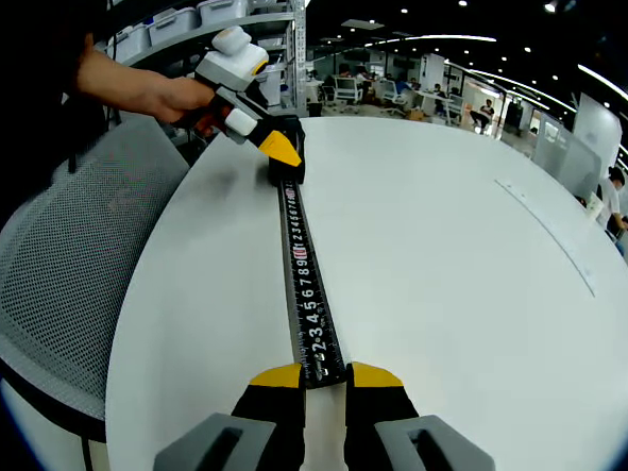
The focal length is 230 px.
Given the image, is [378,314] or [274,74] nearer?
[378,314]

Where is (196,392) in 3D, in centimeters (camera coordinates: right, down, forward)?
(-7.9, 10.0, 10.5)

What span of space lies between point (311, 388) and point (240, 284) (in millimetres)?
100

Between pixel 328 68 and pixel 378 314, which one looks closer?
pixel 378 314

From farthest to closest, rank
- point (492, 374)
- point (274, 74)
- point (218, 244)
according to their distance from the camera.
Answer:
point (274, 74)
point (218, 244)
point (492, 374)

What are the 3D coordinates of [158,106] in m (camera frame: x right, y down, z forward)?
(-0.183, -0.155, 0.186)

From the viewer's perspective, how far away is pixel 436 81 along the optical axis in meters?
3.85

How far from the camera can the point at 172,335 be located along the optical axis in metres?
0.14

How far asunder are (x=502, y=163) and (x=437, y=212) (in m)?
0.38

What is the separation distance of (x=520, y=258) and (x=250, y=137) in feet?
1.09

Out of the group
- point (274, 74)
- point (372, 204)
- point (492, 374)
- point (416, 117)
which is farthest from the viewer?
point (416, 117)

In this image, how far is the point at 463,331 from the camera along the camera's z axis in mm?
127

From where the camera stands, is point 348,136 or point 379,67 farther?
point 379,67

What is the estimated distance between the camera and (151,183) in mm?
288

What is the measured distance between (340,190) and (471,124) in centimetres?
546.4

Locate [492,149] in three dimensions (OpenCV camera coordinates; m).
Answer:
(0.507, -0.264, 0.465)

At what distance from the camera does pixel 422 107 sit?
381.8 centimetres

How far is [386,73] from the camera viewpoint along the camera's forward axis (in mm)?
4226

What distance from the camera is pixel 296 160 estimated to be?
247 millimetres

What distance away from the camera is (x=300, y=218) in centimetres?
21.8

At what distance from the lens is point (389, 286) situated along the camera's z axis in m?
0.16

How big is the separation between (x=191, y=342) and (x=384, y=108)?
5160 millimetres

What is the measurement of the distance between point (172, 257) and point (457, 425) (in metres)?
0.28
